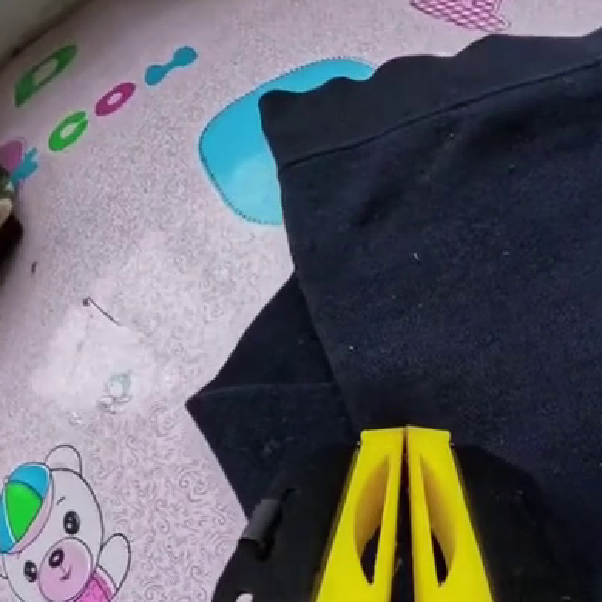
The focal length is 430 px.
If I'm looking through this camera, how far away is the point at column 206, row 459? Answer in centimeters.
25.3
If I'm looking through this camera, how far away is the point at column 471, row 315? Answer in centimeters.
22.7
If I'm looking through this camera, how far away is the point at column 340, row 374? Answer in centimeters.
23.3
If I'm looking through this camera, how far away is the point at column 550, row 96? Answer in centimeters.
27.1
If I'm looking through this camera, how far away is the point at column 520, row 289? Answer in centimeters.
22.6
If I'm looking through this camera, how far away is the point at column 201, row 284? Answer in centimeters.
30.6
